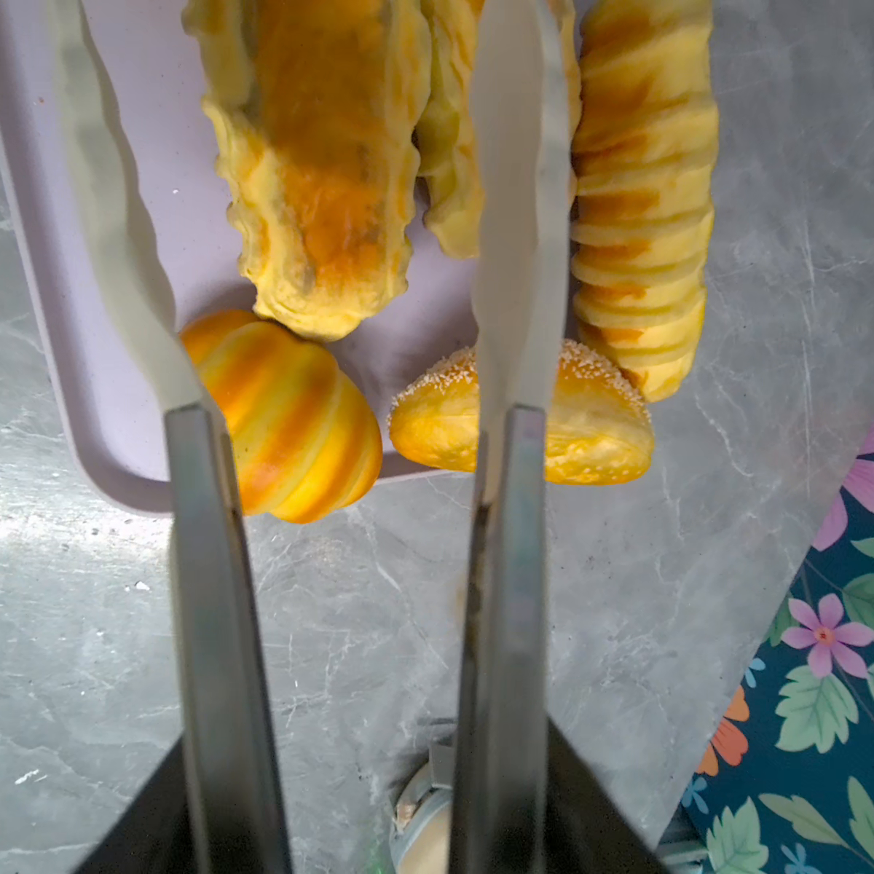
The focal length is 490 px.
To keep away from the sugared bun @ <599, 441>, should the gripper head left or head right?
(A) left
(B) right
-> A
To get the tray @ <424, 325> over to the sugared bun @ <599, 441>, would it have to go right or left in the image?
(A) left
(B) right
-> B
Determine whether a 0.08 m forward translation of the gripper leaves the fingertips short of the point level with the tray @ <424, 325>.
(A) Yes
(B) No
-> A
